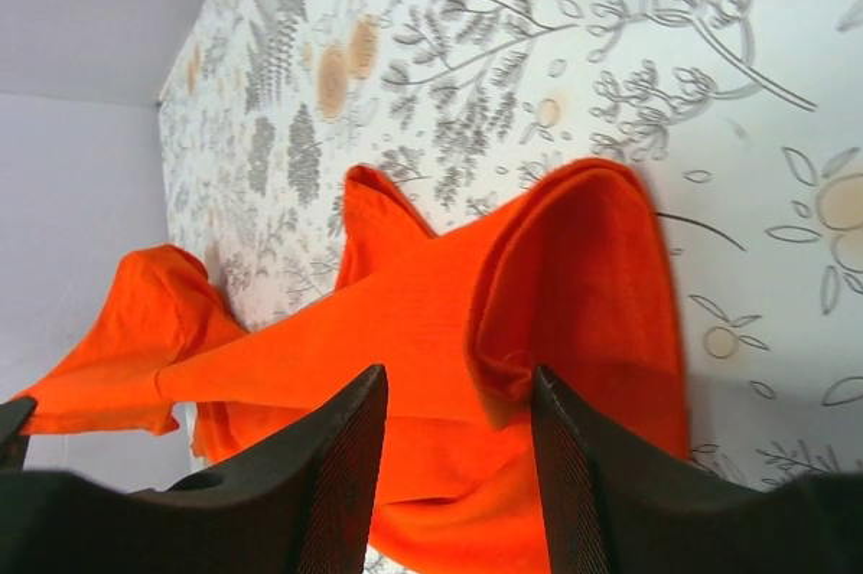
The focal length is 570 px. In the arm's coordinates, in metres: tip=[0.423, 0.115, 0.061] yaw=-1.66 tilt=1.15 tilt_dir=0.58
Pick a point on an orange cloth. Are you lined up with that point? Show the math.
Orange cloth: at (556, 281)
Going straight down, the gripper lands at: (483, 372)
Gap right in the image ≈ 0.000 m
Gap up in the image ≈ 0.024 m
Image right, in the arm's axes = (cos(yaw), sin(yaw)) = (cos(-1.66), sin(-1.66)) = (-0.089, -0.996)
Image up, in the arm's axes = (-sin(yaw), cos(yaw)) = (0.996, -0.089)
Move = gap right * image right + gap up * image up = 0.000 * (-0.089, -0.996) + 0.024 * (0.996, -0.089) = (0.024, -0.002) m
New position = tip + move = (0.423, 0.115) + (0.024, -0.002) = (0.447, 0.113) m
Distance to move = sqrt(0.024^2 + (-0.002)^2) = 0.024 m
Lined up (within 0.02 m)? 0.024 >= 0.02, so no
